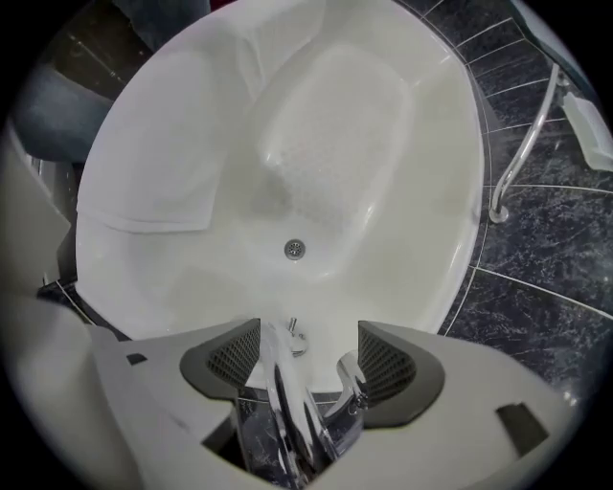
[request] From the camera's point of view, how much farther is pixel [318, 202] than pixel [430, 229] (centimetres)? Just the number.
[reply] 16
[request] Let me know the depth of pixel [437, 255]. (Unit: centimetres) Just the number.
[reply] 24
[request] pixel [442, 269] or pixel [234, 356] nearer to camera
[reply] pixel [234, 356]
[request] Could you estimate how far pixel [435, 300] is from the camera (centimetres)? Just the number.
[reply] 25
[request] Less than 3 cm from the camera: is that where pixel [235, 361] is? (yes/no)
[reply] No.
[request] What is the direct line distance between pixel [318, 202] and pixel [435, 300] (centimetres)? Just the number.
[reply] 39
